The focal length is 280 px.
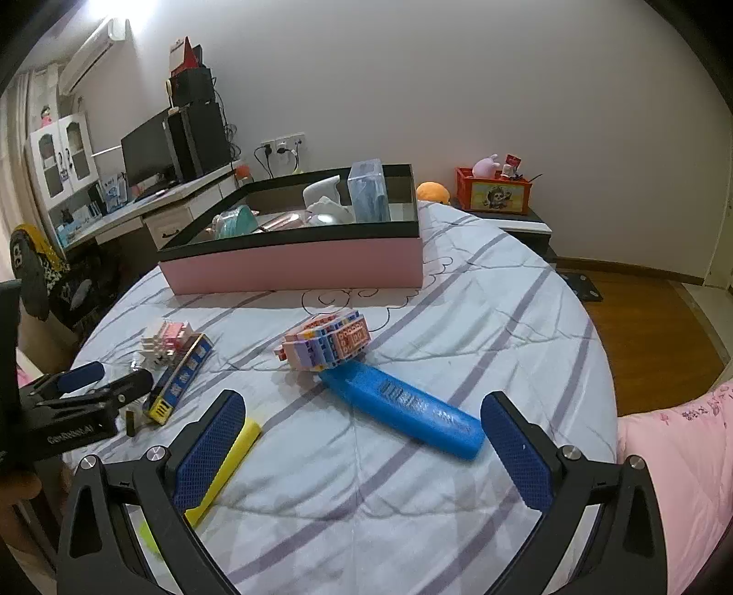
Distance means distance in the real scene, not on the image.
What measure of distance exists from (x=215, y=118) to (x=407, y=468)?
1551 mm

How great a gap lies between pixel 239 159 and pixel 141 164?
0.677 metres

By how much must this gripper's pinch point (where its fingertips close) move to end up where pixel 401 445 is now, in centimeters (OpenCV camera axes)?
(2.0, 3.1, 0.3)

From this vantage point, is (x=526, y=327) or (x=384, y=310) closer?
(x=526, y=327)

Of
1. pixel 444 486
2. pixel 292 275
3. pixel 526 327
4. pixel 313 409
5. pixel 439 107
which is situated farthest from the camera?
pixel 439 107

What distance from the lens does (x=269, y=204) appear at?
16.58 inches

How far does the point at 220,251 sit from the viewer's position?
237 mm

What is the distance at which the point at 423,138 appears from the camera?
1120mm

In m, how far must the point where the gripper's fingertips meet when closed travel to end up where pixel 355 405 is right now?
0.025

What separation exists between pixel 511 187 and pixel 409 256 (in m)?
1.126

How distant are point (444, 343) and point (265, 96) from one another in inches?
58.46

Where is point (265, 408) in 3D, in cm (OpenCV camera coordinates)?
(-5.8, 5.8, 15.9)

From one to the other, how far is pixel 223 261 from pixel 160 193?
1.183 m

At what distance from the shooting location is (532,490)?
6.1 cm

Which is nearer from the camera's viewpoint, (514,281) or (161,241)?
(514,281)

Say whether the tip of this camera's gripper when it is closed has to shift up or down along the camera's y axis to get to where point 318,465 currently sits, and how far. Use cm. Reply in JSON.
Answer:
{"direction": "down", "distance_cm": 4.1}

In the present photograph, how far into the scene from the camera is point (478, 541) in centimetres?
8.5

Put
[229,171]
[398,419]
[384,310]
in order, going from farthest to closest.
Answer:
1. [229,171]
2. [384,310]
3. [398,419]

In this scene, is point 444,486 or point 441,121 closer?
point 444,486

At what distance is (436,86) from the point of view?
36.79 inches

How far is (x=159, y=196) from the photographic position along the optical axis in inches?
38.45

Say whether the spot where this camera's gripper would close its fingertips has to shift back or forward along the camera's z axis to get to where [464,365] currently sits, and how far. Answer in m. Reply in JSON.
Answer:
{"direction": "forward", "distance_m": 0.034}

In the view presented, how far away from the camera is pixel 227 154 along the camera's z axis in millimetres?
1168

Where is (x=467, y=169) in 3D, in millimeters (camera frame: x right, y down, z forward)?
(521, -699, 1171)

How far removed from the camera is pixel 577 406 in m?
0.124

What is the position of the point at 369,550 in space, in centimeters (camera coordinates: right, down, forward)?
(0.4, 10.3, 9.1)

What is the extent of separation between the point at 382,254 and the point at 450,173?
1256mm
